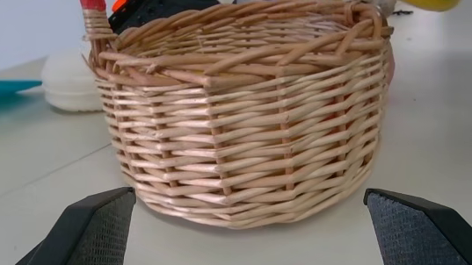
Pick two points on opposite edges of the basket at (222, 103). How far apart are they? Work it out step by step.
Real size ≈ 17.7 cm
Endpoints: (99, 85), (379, 127)
Size in the image = sqrt((379 - 99)^2 + (127 - 85)^2) = 283 px
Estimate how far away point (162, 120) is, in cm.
19.0
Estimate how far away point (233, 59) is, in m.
0.167
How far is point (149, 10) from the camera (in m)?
0.413
